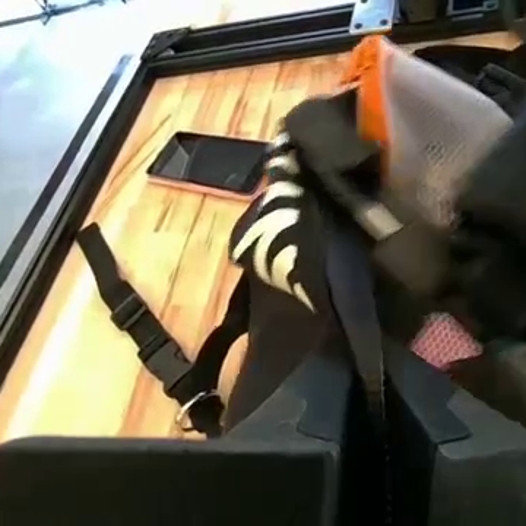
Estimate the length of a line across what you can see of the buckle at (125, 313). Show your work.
Physical span ≈ 3.3 cm
Opposite edges: (114, 323), (142, 300)
Span in pixels = √((142 - 114)² + (323 - 300)²) = 36 px
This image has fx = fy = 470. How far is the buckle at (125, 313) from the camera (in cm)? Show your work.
Depth = focal length · physical span / span in pixels = 470 · 3.3 / 36 = 43.1 cm
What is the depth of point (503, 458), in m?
0.04
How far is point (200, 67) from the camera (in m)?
0.63
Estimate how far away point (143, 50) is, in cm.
66.5
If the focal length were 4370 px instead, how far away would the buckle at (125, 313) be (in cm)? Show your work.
Depth = focal length · physical span / span in pixels = 4370 · 3.3 / 36 = 400.6 cm
